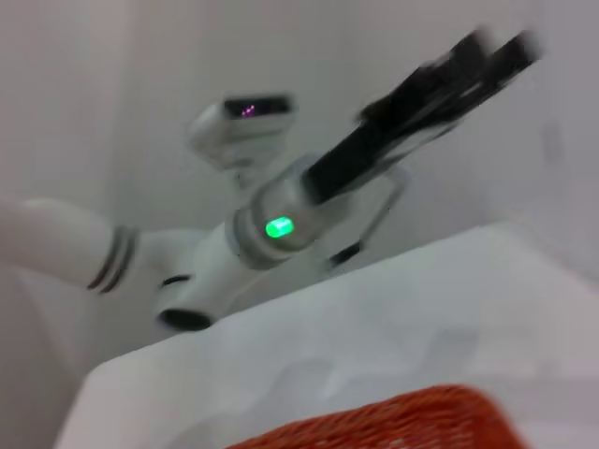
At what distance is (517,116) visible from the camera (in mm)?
658

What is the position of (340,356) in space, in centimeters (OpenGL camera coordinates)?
(3.8, -14.6, -63.3)

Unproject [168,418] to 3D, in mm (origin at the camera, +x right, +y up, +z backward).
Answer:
(-151, -211, -625)

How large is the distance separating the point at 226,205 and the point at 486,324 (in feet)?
1.39

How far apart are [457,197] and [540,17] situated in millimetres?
296

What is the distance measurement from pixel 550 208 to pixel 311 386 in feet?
1.14

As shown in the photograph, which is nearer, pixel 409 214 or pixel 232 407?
pixel 232 407

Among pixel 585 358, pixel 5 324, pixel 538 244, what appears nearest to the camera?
pixel 585 358

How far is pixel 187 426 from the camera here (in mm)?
603

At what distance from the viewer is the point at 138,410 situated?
25.84 inches

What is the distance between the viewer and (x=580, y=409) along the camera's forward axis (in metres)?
0.47

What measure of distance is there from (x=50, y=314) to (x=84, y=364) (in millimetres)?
114

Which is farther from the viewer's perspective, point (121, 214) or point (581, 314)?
point (121, 214)

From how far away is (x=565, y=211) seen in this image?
642 millimetres

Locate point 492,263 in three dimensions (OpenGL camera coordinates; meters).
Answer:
(0.233, -0.047, -0.710)

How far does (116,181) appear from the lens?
2.788 ft

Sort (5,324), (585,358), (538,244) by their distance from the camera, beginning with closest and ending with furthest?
1. (585,358)
2. (538,244)
3. (5,324)

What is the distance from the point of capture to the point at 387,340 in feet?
2.08

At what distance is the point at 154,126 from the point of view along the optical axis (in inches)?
32.06

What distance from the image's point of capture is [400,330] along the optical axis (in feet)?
2.10

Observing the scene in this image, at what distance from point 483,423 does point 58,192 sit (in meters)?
0.69

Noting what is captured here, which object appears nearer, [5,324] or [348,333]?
[348,333]

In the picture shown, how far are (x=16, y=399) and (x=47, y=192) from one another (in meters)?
0.47
